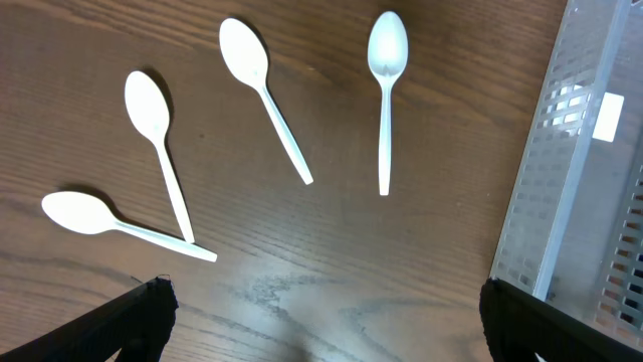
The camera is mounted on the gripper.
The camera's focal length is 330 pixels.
Q1. If the gripper were to line up with the white spoon at <146, 105>, would it shift left or right?
A1. left

Q2. Does the TCP fall short of the white spoon at <146, 105> after 500 millimetres along its heading? Return a boolean.
A2. False

